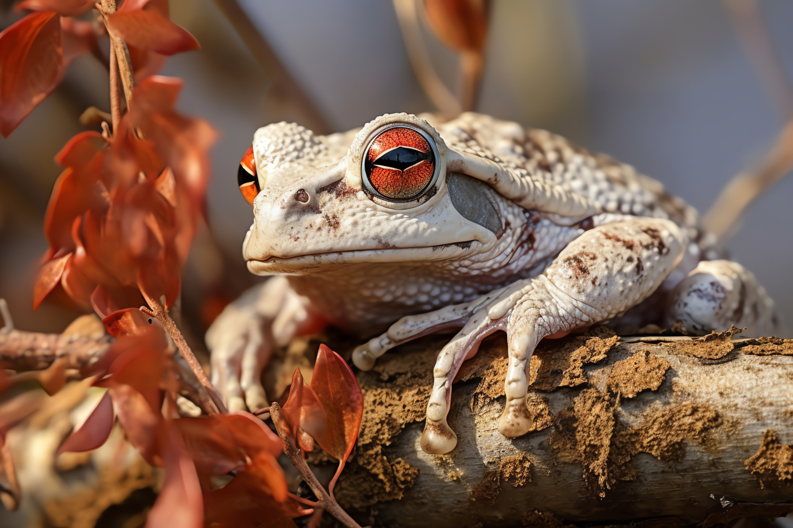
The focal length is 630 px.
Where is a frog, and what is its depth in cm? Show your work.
Pixel: (460, 251)
Edge pixels: (246, 247), (761, 286)
Span in the image = √((761 - 246)² + (286 - 247)²) = 516 px
Physical span ≈ 6.0 cm
Depth = focal length × physical span / span in the image = 630 × 6.0 / 516 = 7.3 cm
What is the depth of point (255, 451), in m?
0.051
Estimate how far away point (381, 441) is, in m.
0.065
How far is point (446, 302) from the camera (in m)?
0.077
